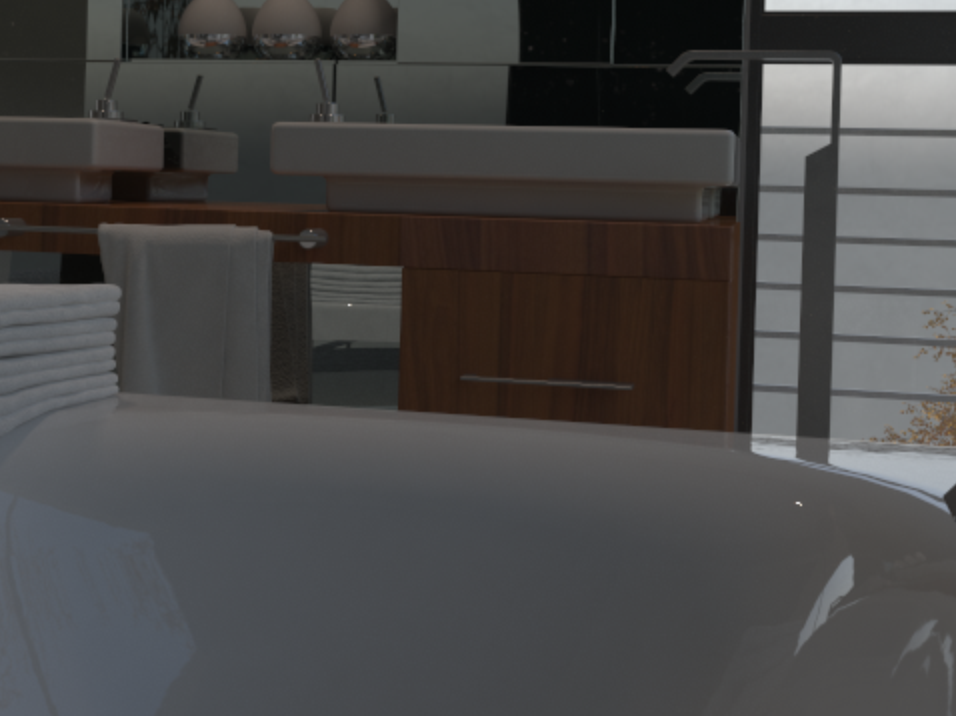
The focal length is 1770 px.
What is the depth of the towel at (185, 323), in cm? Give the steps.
Edges: (185, 224), (185, 396)
Actual size ≈ 27.6 cm
Apparent size = 396 - 224 = 172 px
Depth = focal length × actual size / apparent size = 1770 × 27.6 / 172 = 284.0 cm
